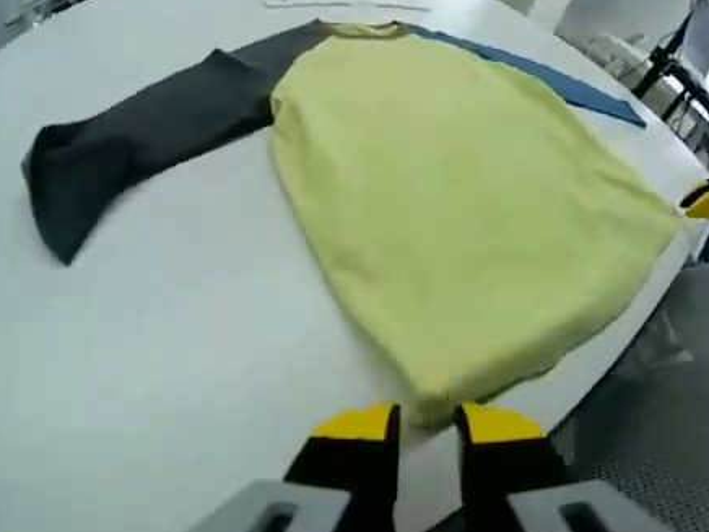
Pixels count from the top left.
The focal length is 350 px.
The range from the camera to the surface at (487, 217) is 207 millimeters.
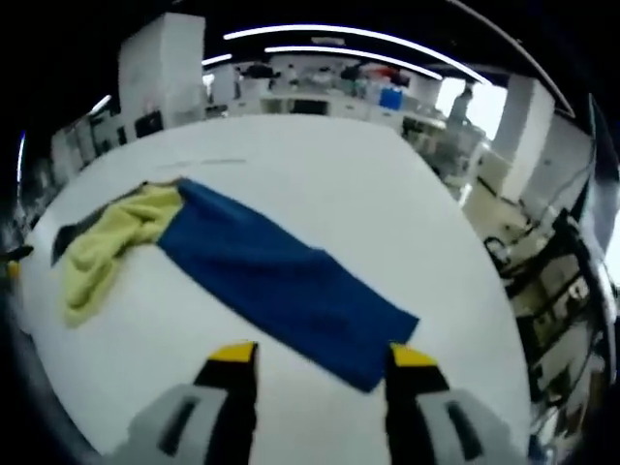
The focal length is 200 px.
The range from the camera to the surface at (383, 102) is 1881 millimeters.
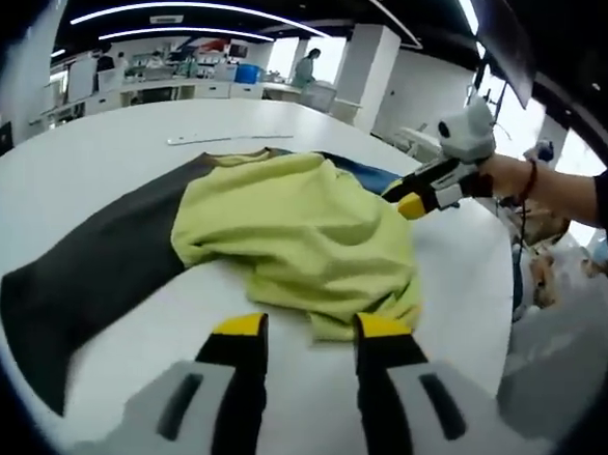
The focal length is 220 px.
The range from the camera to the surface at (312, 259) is 148 millimeters.
